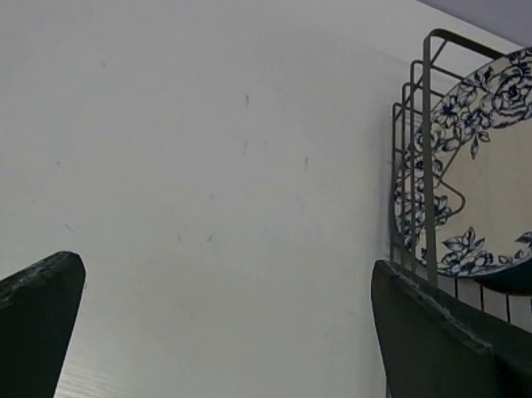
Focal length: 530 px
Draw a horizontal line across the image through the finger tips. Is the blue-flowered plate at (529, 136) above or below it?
Above.

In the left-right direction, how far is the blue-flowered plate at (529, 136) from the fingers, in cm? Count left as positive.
-24.2

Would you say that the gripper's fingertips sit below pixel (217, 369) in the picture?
No.

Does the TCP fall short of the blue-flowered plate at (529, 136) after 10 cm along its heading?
Yes.

